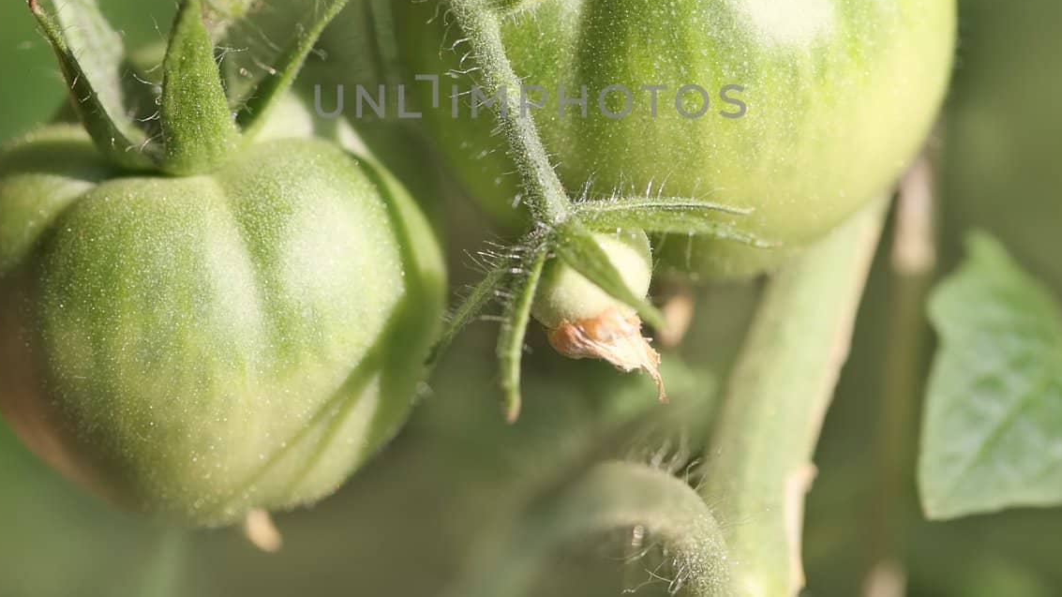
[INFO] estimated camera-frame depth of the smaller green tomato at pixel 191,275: 21.0 cm.
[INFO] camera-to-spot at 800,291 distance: 24.9 cm.
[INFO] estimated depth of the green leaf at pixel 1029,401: 25.6 cm.
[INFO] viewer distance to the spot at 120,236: 21.2 cm.
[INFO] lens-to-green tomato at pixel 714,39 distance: 21.1 cm.
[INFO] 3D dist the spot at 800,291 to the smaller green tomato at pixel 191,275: 7.1 cm.
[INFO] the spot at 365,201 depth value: 22.0 cm.
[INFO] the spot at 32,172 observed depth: 22.1 cm.
